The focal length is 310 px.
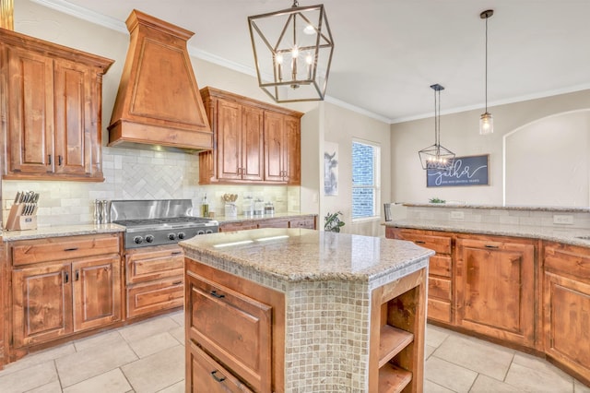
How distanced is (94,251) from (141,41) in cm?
207

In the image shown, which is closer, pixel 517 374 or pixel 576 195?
pixel 517 374

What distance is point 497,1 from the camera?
2.83m

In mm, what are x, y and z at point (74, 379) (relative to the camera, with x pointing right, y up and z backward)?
(-1525, -1264, -2123)

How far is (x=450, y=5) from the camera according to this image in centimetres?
292

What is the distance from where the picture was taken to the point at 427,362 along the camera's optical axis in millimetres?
2344

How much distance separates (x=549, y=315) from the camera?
2293 mm

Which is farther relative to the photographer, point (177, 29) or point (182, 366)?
point (177, 29)

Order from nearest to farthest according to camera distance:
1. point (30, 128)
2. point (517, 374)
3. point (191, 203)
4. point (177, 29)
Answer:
point (517, 374)
point (30, 128)
point (177, 29)
point (191, 203)

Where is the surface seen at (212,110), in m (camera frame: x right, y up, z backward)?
(-1.01, 1.05, -3.75)

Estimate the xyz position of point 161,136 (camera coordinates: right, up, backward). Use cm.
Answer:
(-134, 60, -310)

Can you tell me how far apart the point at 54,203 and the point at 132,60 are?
5.19ft

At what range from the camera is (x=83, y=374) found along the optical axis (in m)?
2.19

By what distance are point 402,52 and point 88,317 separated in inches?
175

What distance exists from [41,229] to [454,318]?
377 centimetres

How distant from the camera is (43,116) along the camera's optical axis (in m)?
2.66

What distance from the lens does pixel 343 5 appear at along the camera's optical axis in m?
2.91

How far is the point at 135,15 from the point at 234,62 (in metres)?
1.41

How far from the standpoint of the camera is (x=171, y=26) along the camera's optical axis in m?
3.20

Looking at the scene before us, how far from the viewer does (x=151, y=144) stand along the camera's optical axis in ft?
10.2

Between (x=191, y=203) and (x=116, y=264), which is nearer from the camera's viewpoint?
(x=116, y=264)

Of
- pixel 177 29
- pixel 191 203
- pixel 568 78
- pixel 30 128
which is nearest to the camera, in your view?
pixel 30 128

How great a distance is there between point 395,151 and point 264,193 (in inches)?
154
